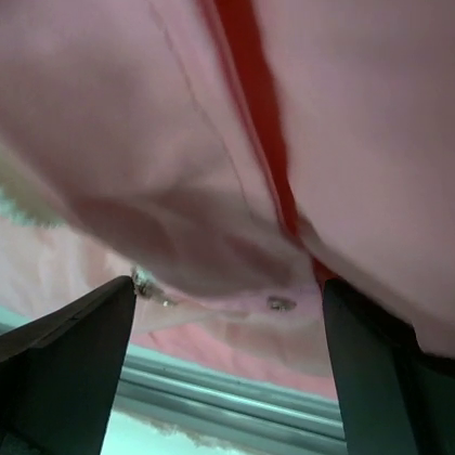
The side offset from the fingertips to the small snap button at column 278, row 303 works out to 0.7 in to the right.
